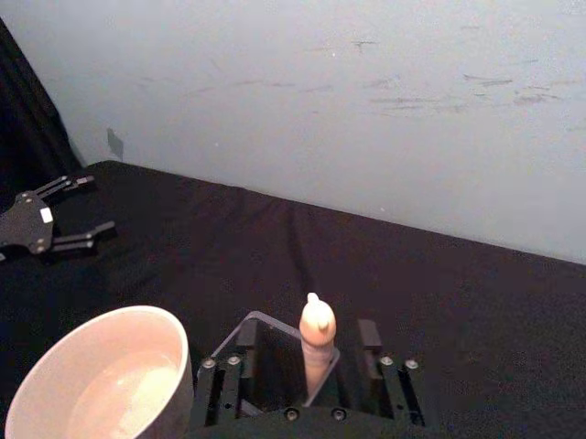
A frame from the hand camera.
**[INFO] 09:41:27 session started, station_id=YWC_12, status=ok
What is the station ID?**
It's YWC_12.

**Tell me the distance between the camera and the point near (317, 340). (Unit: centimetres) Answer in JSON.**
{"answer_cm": 16.3}

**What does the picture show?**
A gripper is near a pale, rounded-topped object in a small dark tray, with a light bowl beside it and another gripper off to the left.

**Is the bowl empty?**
Yes, it looks empty.

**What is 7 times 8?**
7 times 8 is 56.

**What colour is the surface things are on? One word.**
Black

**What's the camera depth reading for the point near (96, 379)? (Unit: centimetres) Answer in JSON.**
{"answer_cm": 31.8}

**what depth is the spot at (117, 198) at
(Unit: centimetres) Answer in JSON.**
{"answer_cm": 66.9}

